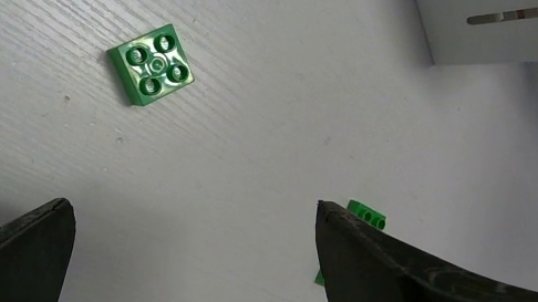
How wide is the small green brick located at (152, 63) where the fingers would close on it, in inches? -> 1.3 inches
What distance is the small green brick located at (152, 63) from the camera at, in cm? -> 21.5 centimeters
